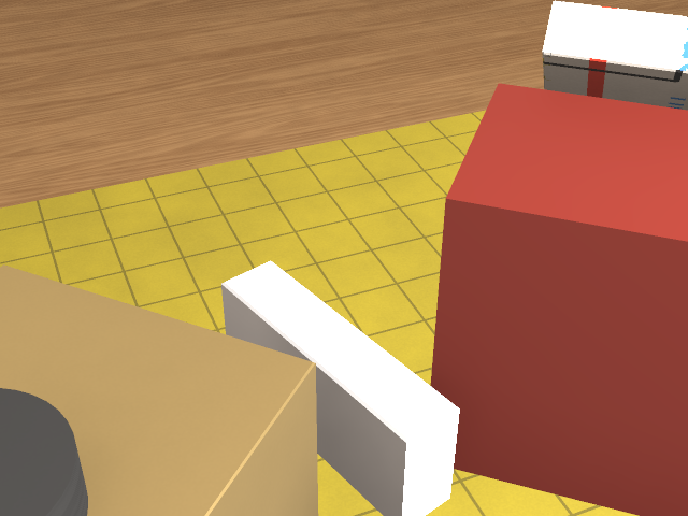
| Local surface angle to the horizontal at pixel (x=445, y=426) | 90 deg |
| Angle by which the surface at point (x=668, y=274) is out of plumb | 0 deg |
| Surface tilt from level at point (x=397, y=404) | 0 deg |
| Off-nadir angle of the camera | 54 deg |
